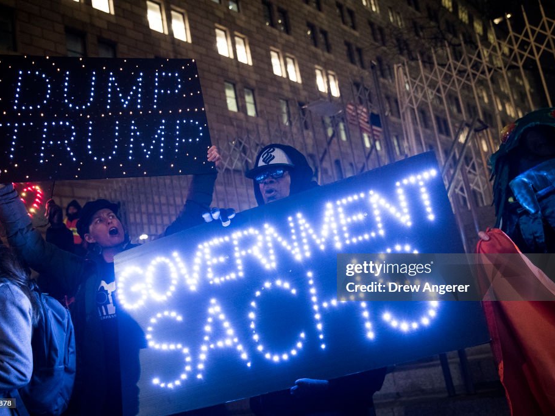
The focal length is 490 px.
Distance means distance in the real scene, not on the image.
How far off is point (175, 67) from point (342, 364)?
8.15 ft

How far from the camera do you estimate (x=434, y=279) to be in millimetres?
2145

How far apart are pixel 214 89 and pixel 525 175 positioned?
18.1 m

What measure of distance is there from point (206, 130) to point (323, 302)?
1.71m

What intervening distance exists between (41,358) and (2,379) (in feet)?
0.99

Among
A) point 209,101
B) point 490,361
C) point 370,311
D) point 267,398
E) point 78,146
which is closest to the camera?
point 370,311

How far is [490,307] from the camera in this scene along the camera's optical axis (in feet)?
8.78

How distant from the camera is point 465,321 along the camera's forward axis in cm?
208

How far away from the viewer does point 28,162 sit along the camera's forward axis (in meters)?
3.13

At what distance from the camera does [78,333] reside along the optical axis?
10.7ft

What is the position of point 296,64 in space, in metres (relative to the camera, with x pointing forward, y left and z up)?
(24.89, -0.97, 7.37)

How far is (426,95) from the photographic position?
680cm

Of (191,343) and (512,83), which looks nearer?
(191,343)

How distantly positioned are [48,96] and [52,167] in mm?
570

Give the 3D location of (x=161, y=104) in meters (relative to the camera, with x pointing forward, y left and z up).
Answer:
(3.50, 0.84, 0.75)

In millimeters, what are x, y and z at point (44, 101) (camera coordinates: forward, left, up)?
(3337, 1602, 734)

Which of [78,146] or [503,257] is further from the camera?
[78,146]

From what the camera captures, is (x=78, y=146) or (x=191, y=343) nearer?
(x=191, y=343)

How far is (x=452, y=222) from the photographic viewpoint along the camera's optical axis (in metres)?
2.18

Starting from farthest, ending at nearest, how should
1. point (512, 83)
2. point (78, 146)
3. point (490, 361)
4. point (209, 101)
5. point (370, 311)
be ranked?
1. point (512, 83)
2. point (209, 101)
3. point (490, 361)
4. point (78, 146)
5. point (370, 311)

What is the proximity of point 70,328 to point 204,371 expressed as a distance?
3.19 ft

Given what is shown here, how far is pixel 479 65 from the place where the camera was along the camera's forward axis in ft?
19.9

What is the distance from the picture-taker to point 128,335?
2.76 m
